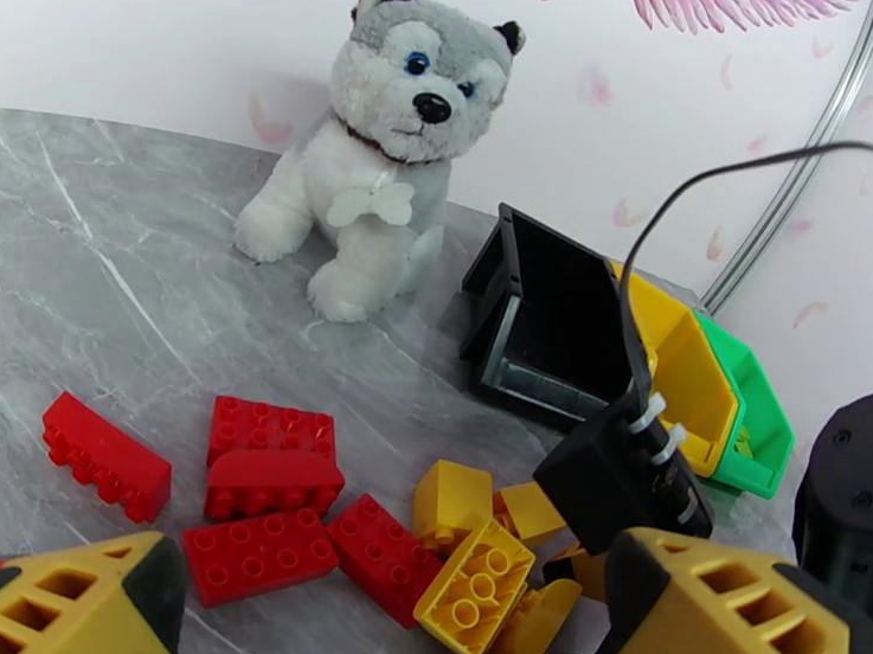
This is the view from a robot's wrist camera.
<question>Would getting the yellow lego near [469, 600] to the yellow bin near [693, 385] involve moving it closer to the camera or farther from the camera?
A) farther B) closer</question>
<answer>A</answer>
<question>Please say which is farther from the gripper's fingertips: the husky plush or the yellow brick near [525, 510].
A) the husky plush B) the yellow brick</question>
<answer>A</answer>
<question>Getting the yellow bin near [693, 385] to the husky plush means moving it which way on screen, right or left?
A) left B) right</question>
<answer>A</answer>
<question>To put the yellow lego near [469, 600] at the husky plush, which way in the frame must it move? Pick up or down.
A) down B) up</question>
<answer>B</answer>
<question>Which direction should the gripper move sideways to give the yellow lego near [469, 600] a wide berth?
A) left B) right</question>
<answer>A</answer>
<question>Picture-wise, is the yellow brick near [525, 510] up or down from the yellow bin near [693, 385]?
A) down B) up</question>
<answer>A</answer>
